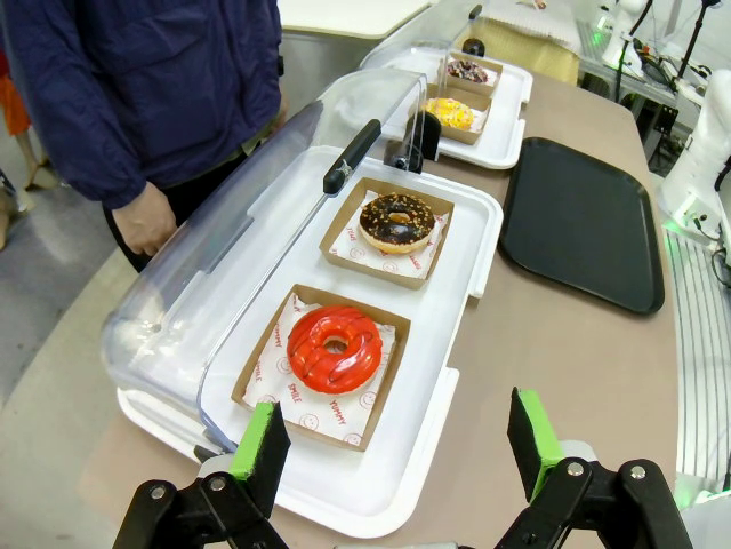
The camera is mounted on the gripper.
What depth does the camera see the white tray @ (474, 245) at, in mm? Estimated at 519 mm.
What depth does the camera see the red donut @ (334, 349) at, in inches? I'd say 15.7 in.
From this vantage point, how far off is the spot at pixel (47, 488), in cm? Roughly 94.9 cm from the viewpoint.
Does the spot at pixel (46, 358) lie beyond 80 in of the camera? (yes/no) No.
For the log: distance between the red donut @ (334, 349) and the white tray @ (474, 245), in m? They're about 0.237 m apart.
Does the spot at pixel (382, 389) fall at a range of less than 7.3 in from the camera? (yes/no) No.
